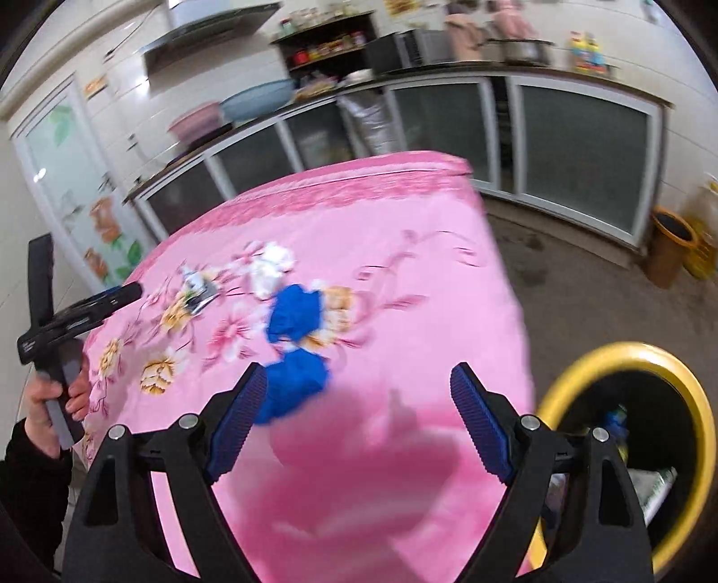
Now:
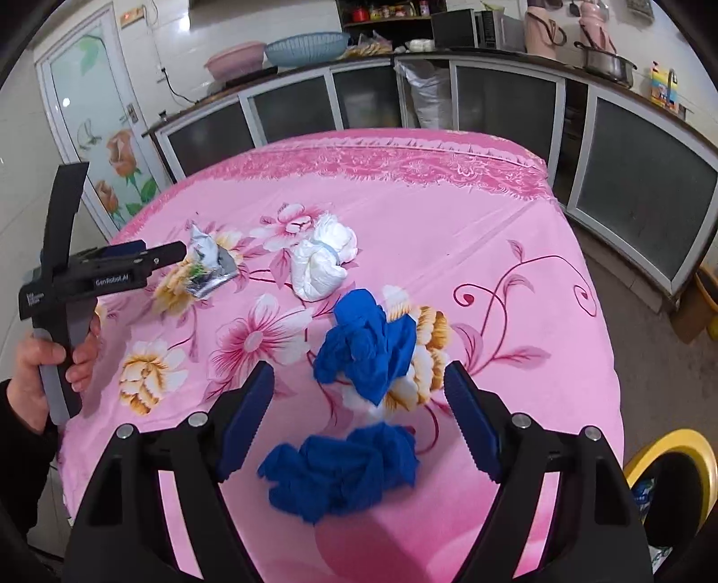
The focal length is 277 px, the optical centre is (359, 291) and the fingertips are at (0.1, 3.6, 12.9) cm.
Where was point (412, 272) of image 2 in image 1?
[331, 267]
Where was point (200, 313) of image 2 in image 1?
[195, 324]
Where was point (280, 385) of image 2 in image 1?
[248, 351]
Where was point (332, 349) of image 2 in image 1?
[274, 318]
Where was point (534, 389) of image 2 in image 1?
[415, 321]
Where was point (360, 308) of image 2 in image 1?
[289, 291]
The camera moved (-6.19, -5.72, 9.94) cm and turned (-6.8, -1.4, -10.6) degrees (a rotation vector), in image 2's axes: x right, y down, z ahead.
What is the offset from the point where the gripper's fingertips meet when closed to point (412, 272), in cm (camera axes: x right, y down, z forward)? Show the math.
Same point in image 1: (331, 267)
Lens distortion: small
Without the rotation = (331, 267) rotated by (6.8, 1.4, 10.6) degrees = (345, 229)
Disparity in x = 345 - 412 = -67 px
Pixels from centre = 345 - 359 = -14 px
Depth = (focal length * move right - pixels from centre * move ahead) / disparity = (277 * (-6.19) - (-14) * 9.94) / (-67) = (-1714.63 - (-139.16)) / (-67) = -1575.47 / (-67) = 23.5 cm
Right of the camera: about 4.6 cm
Down from the camera: about -1.7 cm
From the fingertips = (right, down, depth) - fingertips = (4.6, -1.7, 23.5) - (0.1, 3.6, 12.9) = (4.5, -5.3, 10.6) cm
Between the fingers? no
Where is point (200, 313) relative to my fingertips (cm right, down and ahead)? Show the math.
Same point in image 1: (195, 324)
Lens distortion: large, but it has little effect on this depth
Without the rotation = (195, 324) rotated by (6.8, 1.4, 10.6) degrees = (204, 261)
Disparity in y = 261 - 313 = -52 px
Pixels from centre = 261 - 291 = -30 px
Depth = (focal length * move down - pixels from centre * move ahead) / disparity = (277 * (-5.72) - (-30) * 9.94) / (-52) = (-1584.44 - (-298.2)) / (-52) = -1286.24 / (-52) = 24.7 cm
Right of the camera: about -16.1 cm
Down from the camera: about 2.2 cm
From the fingertips = (right, down, depth) - fingertips = (-16.1, 2.2, 24.7) - (0.1, 3.6, 12.9) = (-16.2, -1.4, 11.8) cm
Between the fingers? no
